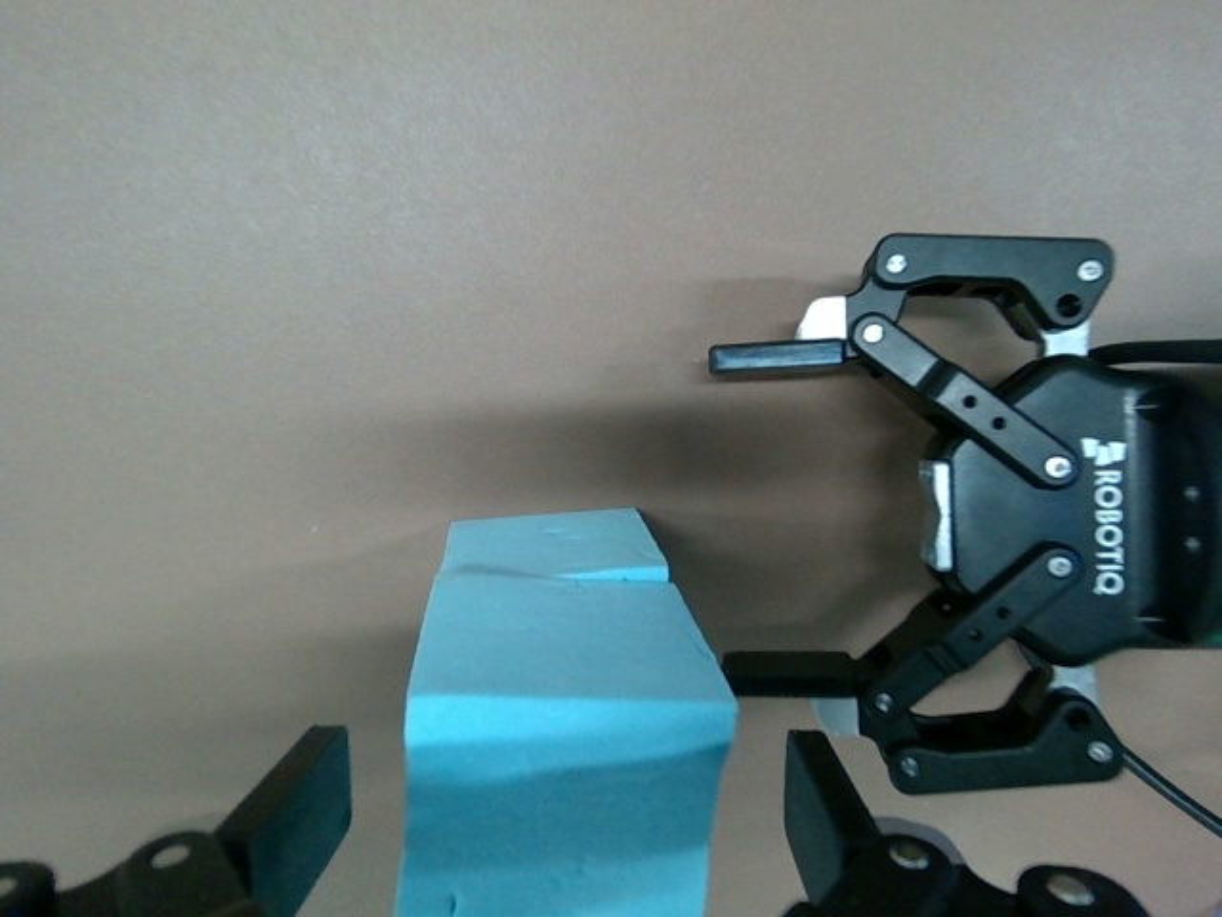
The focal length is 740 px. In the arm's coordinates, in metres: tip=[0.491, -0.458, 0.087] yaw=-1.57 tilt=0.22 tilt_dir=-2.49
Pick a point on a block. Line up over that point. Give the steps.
Block: pixel (569, 730)
Going straight down, the gripper lands at: (570, 746)
Gap right in the picture ≈ -0.002 m
Gap up in the picture ≈ 0.025 m
Picture right, in the arm's axes = (cos(yaw), sin(yaw)) = (cos(-1.57), sin(-1.57)) = (0.001, -1.000)
Picture up, in the arm's axes = (-sin(yaw), cos(yaw)) = (1.000, 0.001)
Move = gap right * picture right + gap up * picture up = -0.002 * (0.001, -1.000) + 0.025 * (1.000, 0.001) = (0.025, 0.002) m
Target = tip + move = (0.491, -0.458) + (0.025, 0.002) = (0.516, -0.456) m
Length of the move = sqrt(0.025^2 + 0.002^2) = 0.025 m
Lined up before the move (within 0.02 m)? 0.025 >= 0.02, so no
